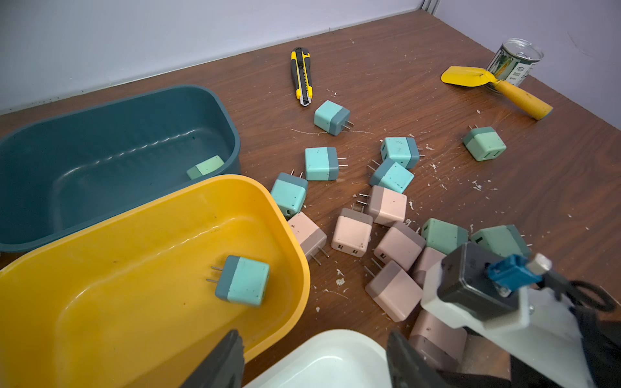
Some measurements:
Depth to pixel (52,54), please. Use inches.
around 13.9 in
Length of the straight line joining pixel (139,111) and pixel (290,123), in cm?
around 21.2 cm
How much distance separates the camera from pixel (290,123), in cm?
around 37.0 cm
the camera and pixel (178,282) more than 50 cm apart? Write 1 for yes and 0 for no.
0
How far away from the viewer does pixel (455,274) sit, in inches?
around 5.1 in
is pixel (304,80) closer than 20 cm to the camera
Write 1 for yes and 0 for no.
0
